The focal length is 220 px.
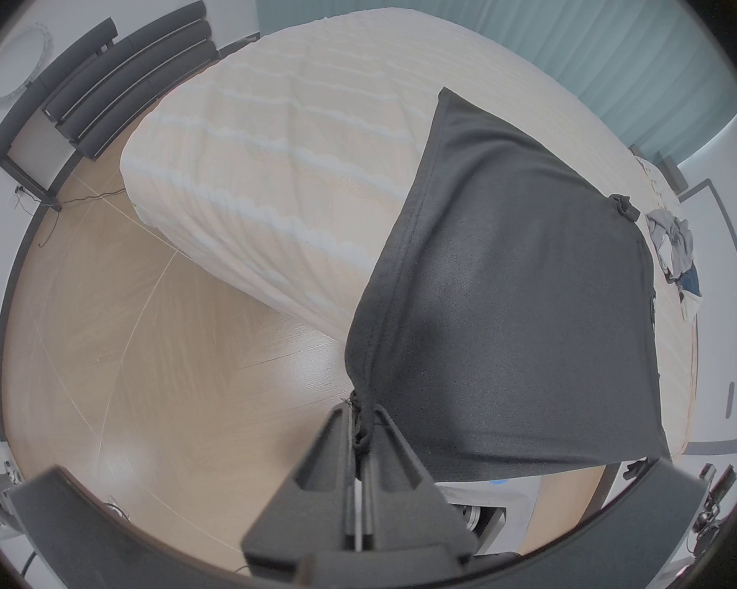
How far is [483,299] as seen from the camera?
16.6 centimetres

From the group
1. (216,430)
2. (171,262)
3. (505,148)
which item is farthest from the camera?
(171,262)

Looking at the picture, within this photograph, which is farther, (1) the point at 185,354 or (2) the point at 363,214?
(1) the point at 185,354

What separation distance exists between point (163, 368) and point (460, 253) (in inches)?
30.88

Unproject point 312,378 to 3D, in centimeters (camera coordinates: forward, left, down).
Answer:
(53.8, 14.7, 22.3)

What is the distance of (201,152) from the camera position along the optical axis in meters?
0.173

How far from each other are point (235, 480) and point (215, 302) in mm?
522

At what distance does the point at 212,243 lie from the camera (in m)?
0.223

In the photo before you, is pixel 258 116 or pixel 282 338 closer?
pixel 258 116

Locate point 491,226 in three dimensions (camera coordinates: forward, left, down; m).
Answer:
(0.182, -0.115, -0.063)

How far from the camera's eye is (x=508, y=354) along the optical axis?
160mm

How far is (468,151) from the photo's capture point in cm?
19.7

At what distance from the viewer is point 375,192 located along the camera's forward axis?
188mm

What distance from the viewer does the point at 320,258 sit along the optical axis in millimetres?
184

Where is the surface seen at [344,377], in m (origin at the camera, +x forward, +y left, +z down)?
(0.560, 0.064, 0.224)

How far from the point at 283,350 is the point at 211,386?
0.239m

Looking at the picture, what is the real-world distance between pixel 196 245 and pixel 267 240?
6.11 inches

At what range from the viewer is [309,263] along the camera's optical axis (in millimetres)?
188

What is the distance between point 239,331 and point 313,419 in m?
0.309

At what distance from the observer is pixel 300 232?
17.8 cm

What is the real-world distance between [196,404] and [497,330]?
28.11 inches

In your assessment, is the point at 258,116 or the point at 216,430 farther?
the point at 216,430

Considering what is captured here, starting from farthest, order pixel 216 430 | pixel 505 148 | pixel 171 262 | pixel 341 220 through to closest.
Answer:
pixel 171 262 → pixel 216 430 → pixel 505 148 → pixel 341 220
